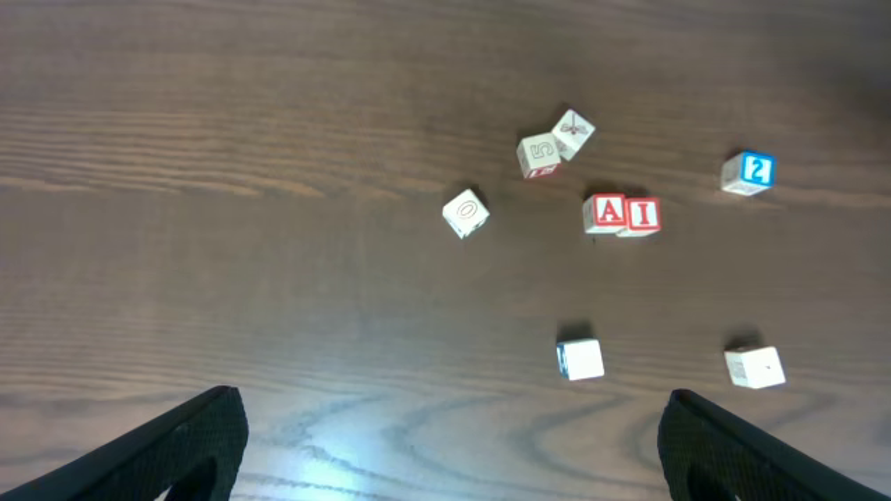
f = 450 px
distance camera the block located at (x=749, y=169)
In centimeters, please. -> 41.4
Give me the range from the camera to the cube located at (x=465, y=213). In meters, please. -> 0.399
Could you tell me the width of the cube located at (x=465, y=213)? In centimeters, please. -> 3.2
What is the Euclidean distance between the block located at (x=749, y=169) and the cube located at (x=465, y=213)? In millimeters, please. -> 267
